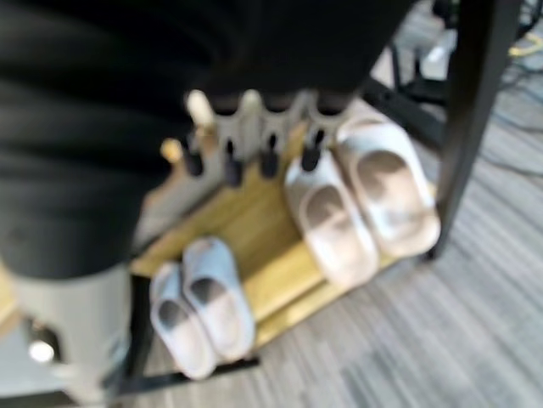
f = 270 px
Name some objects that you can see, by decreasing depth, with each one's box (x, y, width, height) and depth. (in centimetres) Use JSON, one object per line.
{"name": "yellow cable", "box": [509, 32, 34, 26], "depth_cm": 66.2}
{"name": "black cable", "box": [499, 62, 44, 29], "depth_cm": 64.2}
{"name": "black cable", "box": [493, 112, 50, 23], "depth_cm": 60.0}
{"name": "black cable", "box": [479, 153, 64, 25], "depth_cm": 57.9}
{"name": "white slipper", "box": [150, 262, 67, 118], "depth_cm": 52.0}
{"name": "white slipper", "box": [183, 237, 72, 124], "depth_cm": 51.3}
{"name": "wooden shoe rack", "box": [132, 128, 213, 220], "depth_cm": 47.1}
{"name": "white slipper", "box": [285, 150, 94, 137], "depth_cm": 43.7}
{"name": "white slipper", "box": [335, 114, 105, 143], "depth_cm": 42.5}

